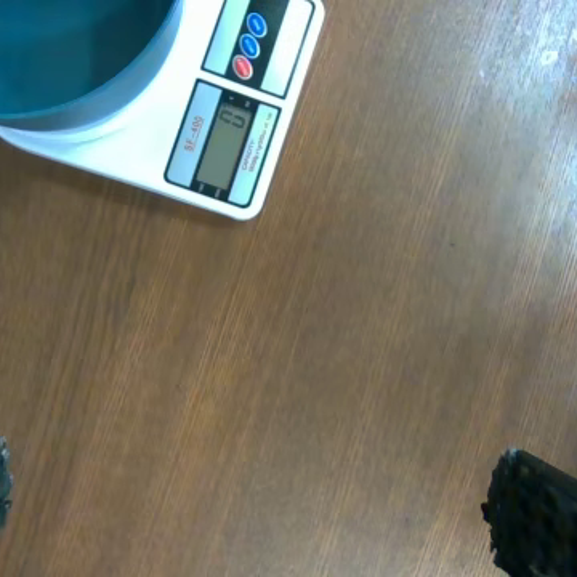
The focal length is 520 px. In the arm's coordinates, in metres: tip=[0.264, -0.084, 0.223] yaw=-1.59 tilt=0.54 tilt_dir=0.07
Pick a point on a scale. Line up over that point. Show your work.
Scale: pixel (189, 141)
Spot straight below the gripper: (274, 373)
Gap right in the image ~ -0.053 m
Gap up in the image ~ 0.142 m
Image right, in the arm's axes = (cos(yaw), sin(yaw)) = (cos(-1.59), sin(-1.59)) = (-0.019, -1.000)
Image up, in the arm's axes = (-sin(yaw), cos(yaw)) = (1.000, -0.019)
Move = gap right * image right + gap up * image up = -0.053 * (-0.019, -1.000) + 0.142 * (1.000, -0.019) = (0.143, 0.050) m
New position = tip + move = (0.264, -0.084) + (0.143, 0.050) = (0.407, -0.034) m
Distance to move = sqrt(0.143**2 + 0.050**2) = 0.151 m
Lined up to begin with (within 0.02 m)? 0.151 >= 0.02, so no
